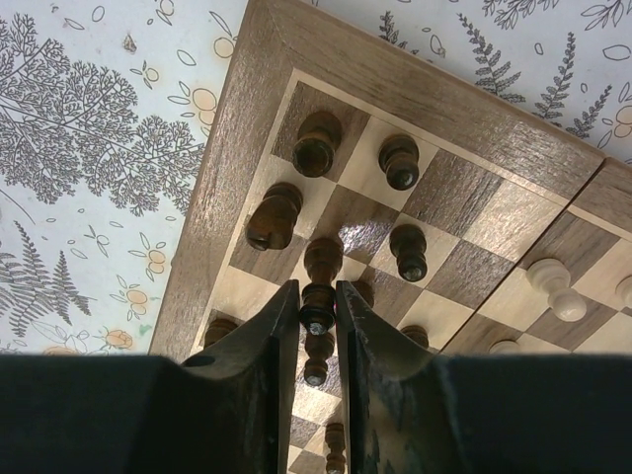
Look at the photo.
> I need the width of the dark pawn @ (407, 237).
1.3 cm.
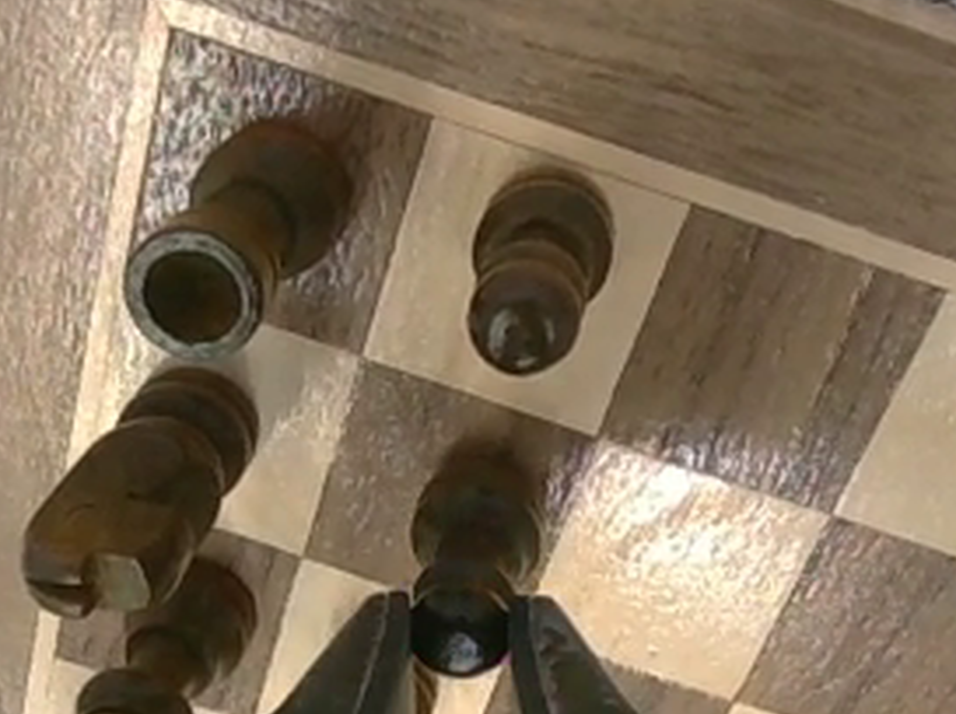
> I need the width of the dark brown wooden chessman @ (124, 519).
1.6 cm.
